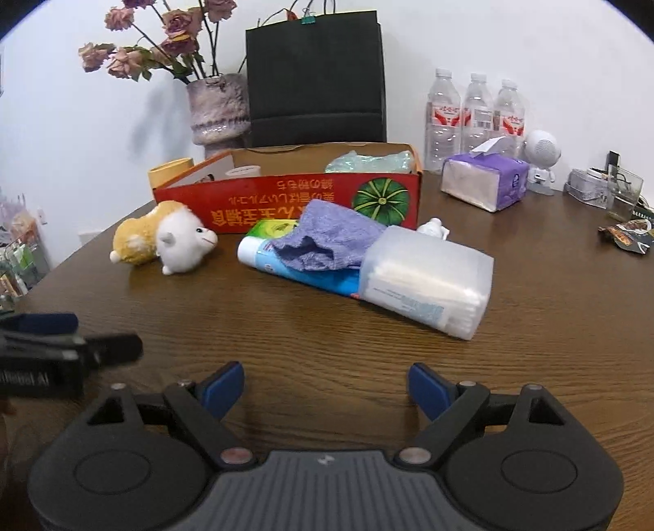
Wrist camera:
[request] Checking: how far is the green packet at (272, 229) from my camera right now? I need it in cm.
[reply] 30.5 centimeters
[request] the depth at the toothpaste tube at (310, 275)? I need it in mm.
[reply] 242 millimeters
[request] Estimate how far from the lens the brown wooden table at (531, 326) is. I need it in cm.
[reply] 19.5 centimeters
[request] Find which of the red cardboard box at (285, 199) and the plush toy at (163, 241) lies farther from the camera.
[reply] The red cardboard box
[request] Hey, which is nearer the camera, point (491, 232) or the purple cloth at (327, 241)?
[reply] The purple cloth at (327, 241)
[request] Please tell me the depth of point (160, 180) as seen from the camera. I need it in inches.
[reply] 18.6 inches
